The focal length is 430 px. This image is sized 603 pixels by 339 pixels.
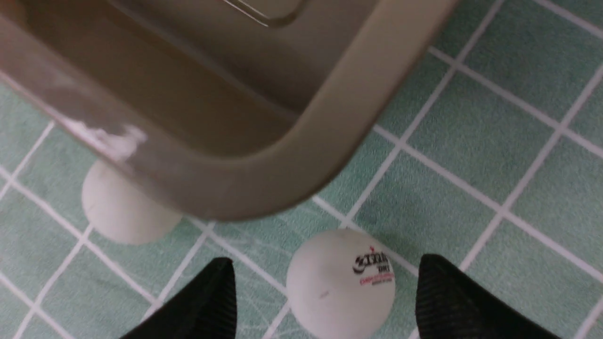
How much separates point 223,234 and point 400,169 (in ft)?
0.247

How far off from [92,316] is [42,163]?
0.070 metres

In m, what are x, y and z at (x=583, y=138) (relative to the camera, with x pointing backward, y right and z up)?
(-0.155, 0.098, 0.014)

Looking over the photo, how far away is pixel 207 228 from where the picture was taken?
17.4 cm

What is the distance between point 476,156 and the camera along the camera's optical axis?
160 mm

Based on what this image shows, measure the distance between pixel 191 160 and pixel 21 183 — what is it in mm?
148

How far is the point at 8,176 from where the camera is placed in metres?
0.189

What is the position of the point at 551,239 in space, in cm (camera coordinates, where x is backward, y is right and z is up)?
(-15.4, 8.7, -2.2)

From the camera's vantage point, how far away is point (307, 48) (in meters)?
0.168

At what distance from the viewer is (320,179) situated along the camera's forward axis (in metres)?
0.078

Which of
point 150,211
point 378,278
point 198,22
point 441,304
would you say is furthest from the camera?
point 198,22

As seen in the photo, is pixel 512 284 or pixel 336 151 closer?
pixel 336 151

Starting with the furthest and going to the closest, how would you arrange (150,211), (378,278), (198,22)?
(198,22)
(150,211)
(378,278)

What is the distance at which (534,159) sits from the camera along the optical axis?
0.157 metres

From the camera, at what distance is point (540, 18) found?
16.0 cm

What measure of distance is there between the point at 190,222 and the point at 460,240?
10.6cm

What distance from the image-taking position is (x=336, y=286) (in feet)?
0.420

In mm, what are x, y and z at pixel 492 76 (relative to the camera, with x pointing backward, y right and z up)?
(-161, 68, 38)

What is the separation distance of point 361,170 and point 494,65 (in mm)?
63

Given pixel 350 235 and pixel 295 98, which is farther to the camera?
pixel 295 98

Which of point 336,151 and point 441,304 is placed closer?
point 336,151

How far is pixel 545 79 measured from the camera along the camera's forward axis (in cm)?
15.8

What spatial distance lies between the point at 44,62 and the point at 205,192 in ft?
0.144
